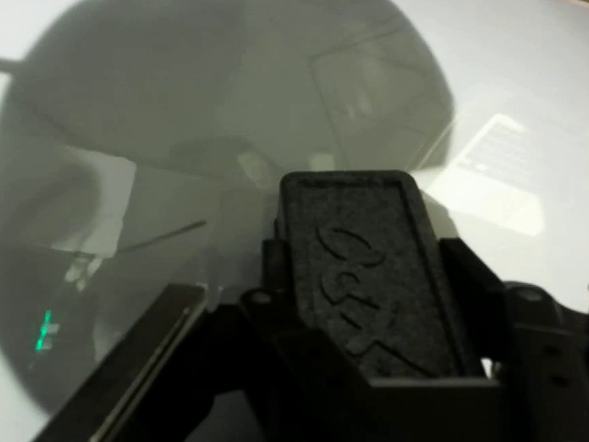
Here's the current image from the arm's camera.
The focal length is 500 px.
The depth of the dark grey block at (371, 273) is 149 mm.
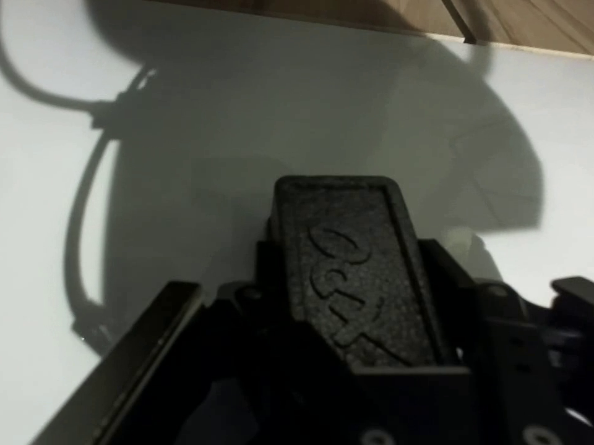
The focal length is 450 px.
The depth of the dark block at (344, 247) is 154 mm.
